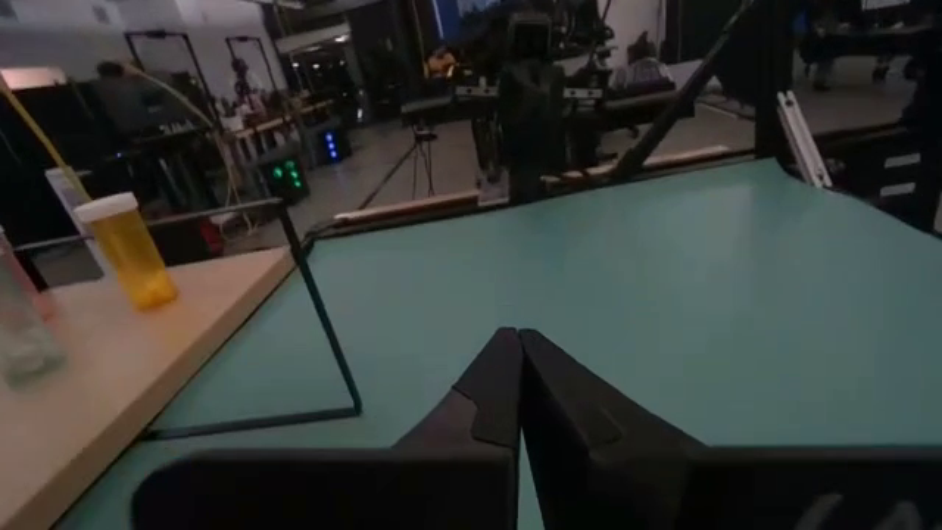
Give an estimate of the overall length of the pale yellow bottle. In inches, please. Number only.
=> 2.4
